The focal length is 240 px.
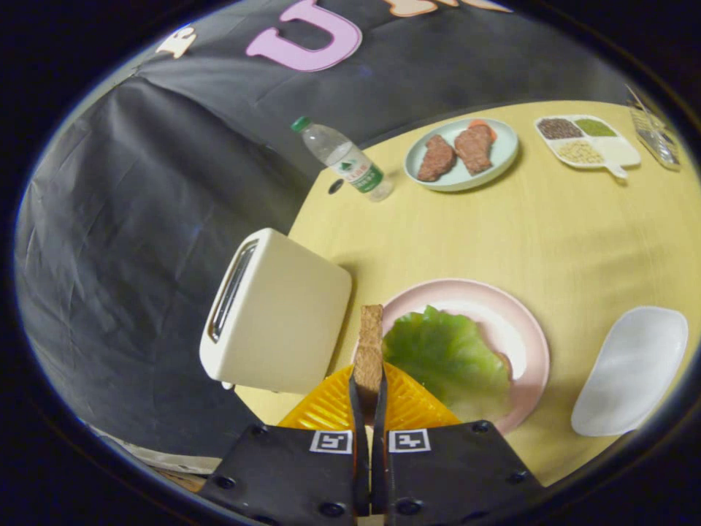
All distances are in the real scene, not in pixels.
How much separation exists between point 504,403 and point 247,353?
0.897 feet

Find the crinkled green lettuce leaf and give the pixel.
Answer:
(446, 354)

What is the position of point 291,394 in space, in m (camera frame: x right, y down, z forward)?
(-0.107, 0.256, 0.343)

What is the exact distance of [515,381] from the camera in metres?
0.150

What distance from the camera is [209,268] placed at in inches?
25.26

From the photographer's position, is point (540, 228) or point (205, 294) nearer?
point (540, 228)

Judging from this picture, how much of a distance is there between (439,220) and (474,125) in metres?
0.235

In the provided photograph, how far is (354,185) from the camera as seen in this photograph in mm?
421

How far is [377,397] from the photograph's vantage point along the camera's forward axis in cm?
10.4

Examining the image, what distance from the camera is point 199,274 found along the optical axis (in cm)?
62.1

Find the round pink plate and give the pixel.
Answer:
[526,322]

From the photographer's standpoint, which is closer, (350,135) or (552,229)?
(552,229)

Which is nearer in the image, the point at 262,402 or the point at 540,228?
the point at 540,228

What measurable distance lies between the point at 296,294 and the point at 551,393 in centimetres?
31.1

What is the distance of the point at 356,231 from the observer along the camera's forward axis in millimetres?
449

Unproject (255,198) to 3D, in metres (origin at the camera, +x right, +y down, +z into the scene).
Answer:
(-0.331, -0.256, 0.755)

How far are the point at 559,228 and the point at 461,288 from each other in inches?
5.71

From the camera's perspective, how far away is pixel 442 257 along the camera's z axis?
28.8cm

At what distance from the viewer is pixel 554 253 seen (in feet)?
0.601
